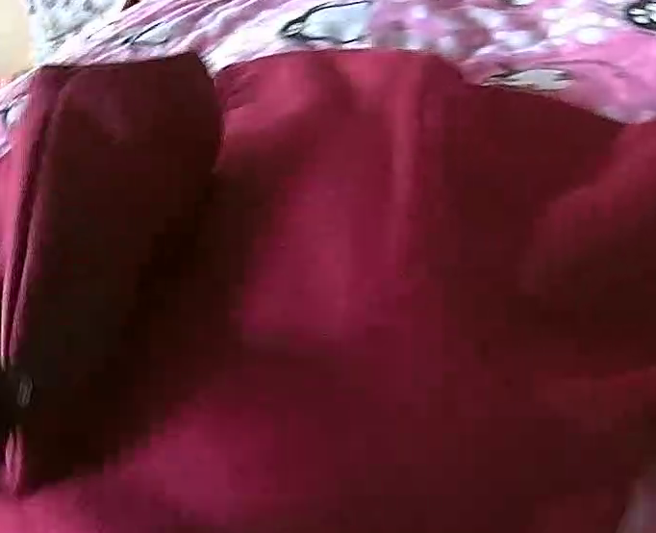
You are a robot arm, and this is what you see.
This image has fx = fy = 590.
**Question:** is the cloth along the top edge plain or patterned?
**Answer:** patterned

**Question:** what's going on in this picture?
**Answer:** a blurry close-up of dark red fabric, with part of it folded over on the left, lying on a patterned cloth.

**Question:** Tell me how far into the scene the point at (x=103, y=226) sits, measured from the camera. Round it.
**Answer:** 7 in from the camera.

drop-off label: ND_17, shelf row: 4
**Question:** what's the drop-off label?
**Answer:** ND_17

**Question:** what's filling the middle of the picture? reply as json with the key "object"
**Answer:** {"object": "dark red fabric"}

